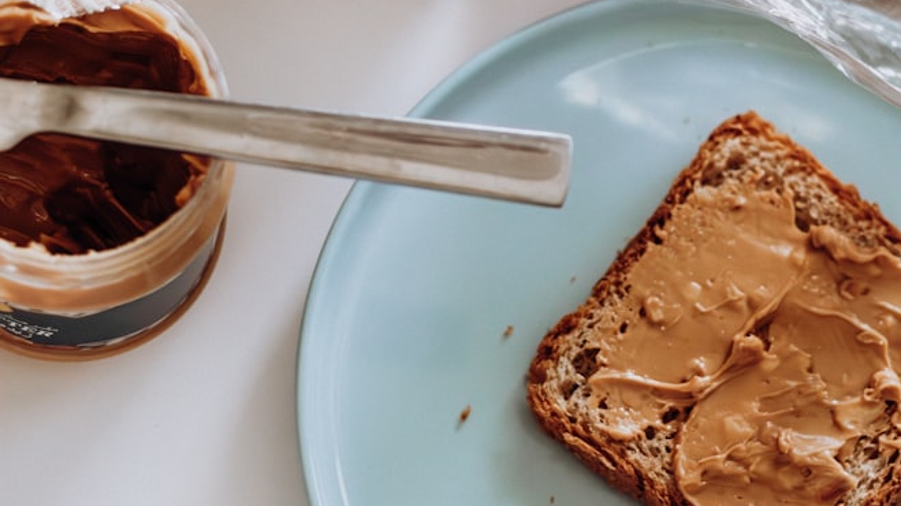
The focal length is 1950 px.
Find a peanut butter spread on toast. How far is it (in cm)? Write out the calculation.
Position in the image: (770, 358)
Opposite edges: (655, 244), (885, 446)
Size in pixels = sqrt((885 - 655)^2 + (446 - 244)^2) = 306 px
Physical size ≈ 8.3 cm
Depth = focal length * physical size / size in pixels = 1950 * 8.3 / 306 = 52.9 cm
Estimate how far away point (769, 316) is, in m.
0.526
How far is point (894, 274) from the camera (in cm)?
53.2
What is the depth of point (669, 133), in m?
0.559
